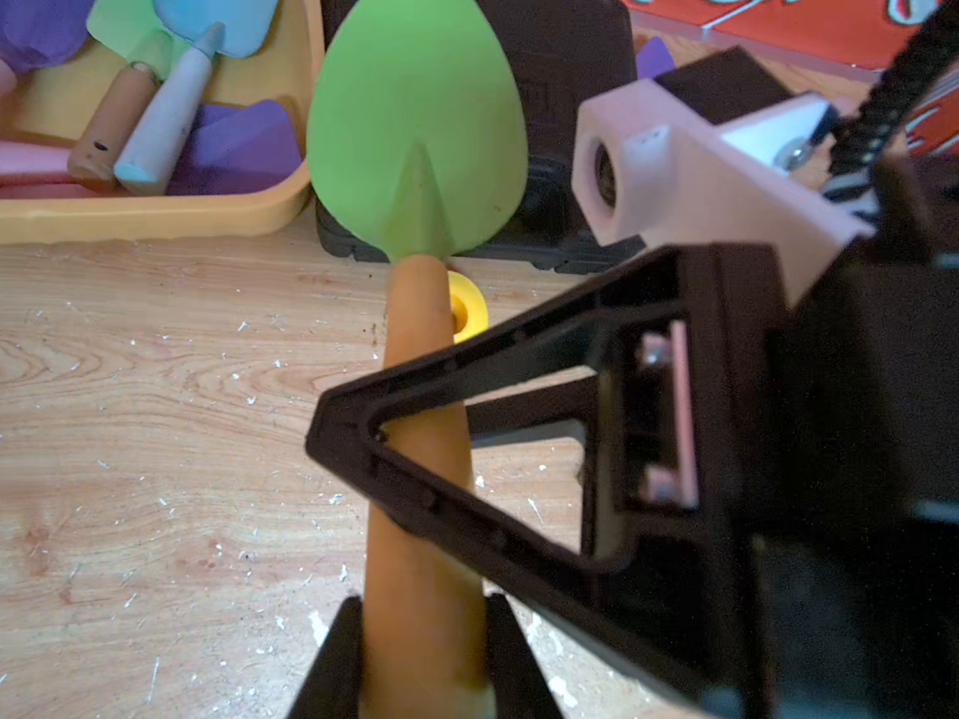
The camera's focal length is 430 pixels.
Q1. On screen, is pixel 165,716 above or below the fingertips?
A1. Below

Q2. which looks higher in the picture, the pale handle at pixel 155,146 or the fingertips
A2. The pale handle at pixel 155,146

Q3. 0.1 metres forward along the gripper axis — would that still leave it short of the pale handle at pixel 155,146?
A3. Yes

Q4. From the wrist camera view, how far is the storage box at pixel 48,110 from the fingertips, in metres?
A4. 0.361

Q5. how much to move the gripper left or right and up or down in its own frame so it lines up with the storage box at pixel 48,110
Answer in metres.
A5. left: 0.237 / up: 0.103

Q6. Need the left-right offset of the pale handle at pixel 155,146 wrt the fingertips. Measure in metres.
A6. left: 0.154

